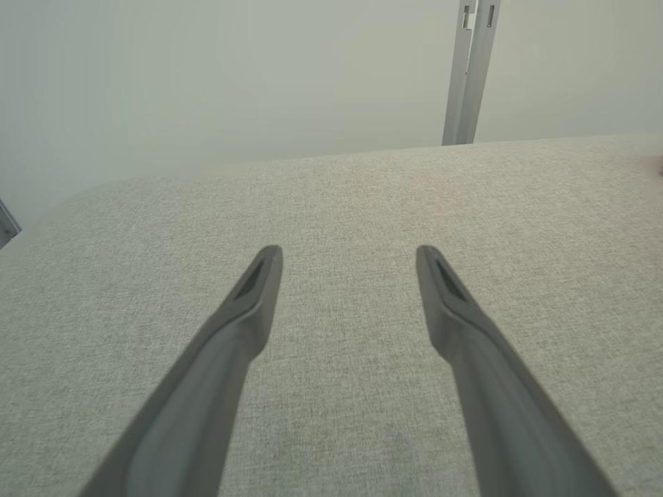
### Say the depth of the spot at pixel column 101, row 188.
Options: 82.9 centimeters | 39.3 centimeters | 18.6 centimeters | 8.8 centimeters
39.3 centimeters

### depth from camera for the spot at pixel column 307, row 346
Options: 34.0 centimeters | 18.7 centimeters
18.7 centimeters

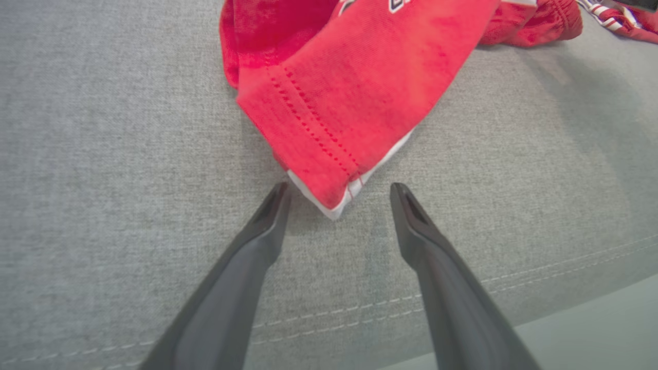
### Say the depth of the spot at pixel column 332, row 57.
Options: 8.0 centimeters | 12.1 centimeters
8.0 centimeters

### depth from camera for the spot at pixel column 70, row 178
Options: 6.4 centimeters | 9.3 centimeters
9.3 centimeters

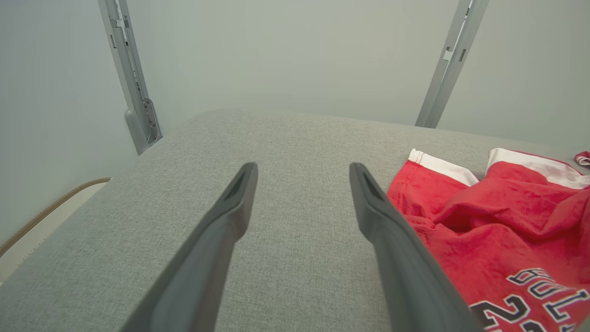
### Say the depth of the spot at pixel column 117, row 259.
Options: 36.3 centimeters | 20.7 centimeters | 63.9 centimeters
20.7 centimeters

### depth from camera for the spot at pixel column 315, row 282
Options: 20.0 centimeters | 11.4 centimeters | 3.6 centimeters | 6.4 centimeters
20.0 centimeters

